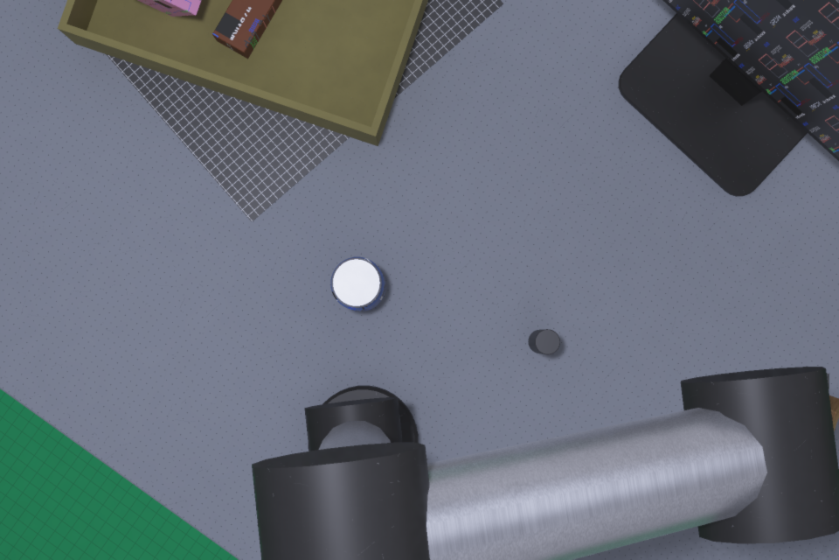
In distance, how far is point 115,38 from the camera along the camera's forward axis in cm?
148.2

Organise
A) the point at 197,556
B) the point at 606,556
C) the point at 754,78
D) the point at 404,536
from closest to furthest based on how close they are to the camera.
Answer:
1. the point at 404,536
2. the point at 754,78
3. the point at 606,556
4. the point at 197,556

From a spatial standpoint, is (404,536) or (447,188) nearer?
(404,536)

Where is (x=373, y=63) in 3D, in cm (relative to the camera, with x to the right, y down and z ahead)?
(-5.7, -27.0, 148.0)

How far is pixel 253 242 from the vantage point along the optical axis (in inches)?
57.98

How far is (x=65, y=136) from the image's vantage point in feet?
4.853

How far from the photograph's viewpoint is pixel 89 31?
1.482 m

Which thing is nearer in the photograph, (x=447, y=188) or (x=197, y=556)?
(x=447, y=188)

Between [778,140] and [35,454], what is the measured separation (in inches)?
57.68

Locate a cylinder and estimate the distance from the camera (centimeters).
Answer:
(544,341), 137.9 centimeters

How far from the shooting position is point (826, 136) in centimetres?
131.8

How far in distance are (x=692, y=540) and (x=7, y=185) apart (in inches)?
37.55

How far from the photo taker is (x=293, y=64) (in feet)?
4.857

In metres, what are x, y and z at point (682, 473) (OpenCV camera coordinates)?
(0.168, 0.124, 0.760)

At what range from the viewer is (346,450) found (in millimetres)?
715

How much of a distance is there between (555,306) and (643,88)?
11.47 inches

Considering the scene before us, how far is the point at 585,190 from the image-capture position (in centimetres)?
147.6

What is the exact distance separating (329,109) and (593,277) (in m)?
0.390
